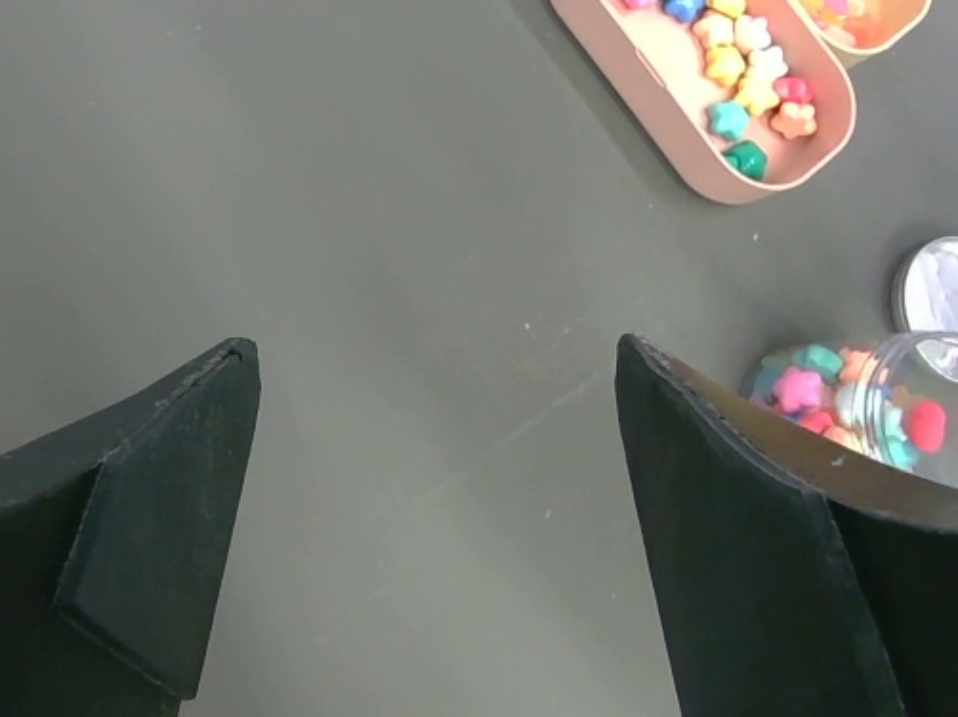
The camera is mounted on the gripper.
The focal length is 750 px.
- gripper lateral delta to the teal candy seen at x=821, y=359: Right by 19.9 centimetres
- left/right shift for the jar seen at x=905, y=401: Right by 22.1 centimetres
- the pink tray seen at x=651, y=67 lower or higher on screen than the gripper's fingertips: Higher
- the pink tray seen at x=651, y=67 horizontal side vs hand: Right
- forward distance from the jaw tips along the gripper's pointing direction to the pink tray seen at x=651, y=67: 23.9 centimetres
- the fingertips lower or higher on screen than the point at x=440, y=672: Higher
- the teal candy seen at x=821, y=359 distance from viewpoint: 38.1 centimetres
